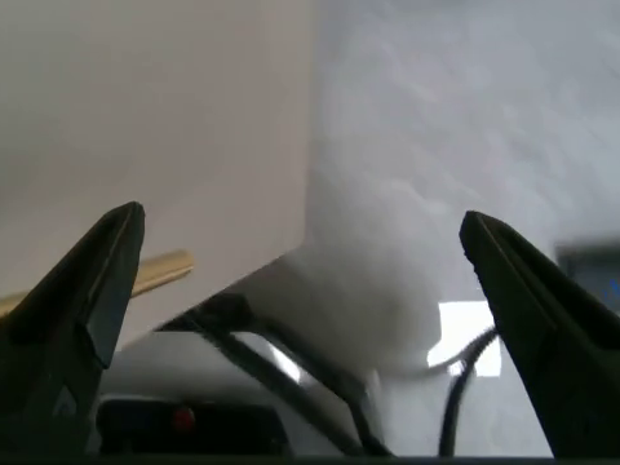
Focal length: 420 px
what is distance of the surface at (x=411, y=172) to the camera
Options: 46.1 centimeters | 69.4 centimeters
69.4 centimeters
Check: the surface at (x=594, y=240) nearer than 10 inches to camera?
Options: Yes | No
No
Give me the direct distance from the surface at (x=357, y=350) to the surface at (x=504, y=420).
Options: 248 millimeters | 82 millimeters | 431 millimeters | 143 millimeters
248 millimeters
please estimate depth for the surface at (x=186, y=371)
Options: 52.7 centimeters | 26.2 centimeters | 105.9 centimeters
52.7 centimeters
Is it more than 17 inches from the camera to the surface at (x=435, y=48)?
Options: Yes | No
Yes
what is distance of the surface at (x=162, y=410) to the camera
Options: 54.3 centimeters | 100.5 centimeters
54.3 centimeters
